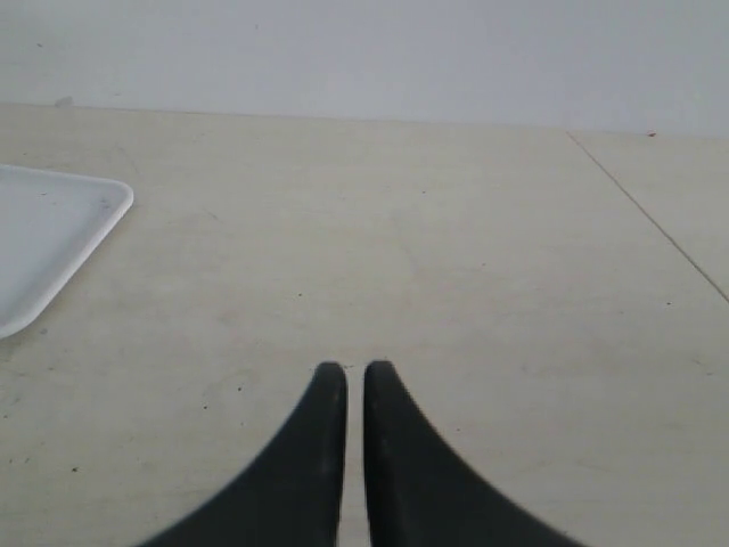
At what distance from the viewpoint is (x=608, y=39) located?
620 millimetres

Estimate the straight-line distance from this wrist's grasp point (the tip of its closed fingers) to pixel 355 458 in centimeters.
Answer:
19.2

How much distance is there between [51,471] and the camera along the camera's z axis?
277 mm

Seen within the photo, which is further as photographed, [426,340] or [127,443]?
[426,340]

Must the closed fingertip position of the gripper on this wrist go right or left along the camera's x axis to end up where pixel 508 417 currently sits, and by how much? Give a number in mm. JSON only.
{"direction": "right", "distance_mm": 85}

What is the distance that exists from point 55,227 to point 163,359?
0.172 meters

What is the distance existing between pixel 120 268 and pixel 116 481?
173 mm

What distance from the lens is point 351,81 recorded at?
635mm

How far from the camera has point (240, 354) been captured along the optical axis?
0.350m

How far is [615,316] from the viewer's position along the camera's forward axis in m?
0.410

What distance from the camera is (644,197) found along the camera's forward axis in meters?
0.567

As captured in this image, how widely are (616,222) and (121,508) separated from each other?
0.454 metres

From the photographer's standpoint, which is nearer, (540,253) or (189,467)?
(189,467)

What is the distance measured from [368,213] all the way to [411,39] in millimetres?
231

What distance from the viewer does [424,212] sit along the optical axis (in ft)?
1.665

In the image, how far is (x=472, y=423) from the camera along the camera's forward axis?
32.2 cm

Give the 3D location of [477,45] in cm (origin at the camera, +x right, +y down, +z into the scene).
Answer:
(12.6, -22.2, 61.7)

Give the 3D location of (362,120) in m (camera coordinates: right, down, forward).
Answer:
(0.001, -0.152, 0.666)

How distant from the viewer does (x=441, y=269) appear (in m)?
0.440

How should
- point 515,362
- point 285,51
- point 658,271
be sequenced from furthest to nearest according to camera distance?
point 285,51
point 658,271
point 515,362

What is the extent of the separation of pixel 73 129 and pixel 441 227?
39.1 cm

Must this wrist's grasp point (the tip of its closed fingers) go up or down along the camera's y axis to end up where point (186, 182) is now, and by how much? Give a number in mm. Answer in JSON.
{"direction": "up", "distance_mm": 91}

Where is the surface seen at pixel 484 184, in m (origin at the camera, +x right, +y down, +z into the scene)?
(0.122, -0.064, 0.562)

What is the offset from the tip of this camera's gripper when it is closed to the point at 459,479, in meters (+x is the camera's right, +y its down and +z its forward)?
(0.013, -0.002, -0.046)

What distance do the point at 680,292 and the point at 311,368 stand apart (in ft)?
0.977

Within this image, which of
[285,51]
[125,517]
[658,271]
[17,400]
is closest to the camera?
[125,517]

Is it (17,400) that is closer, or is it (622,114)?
(17,400)
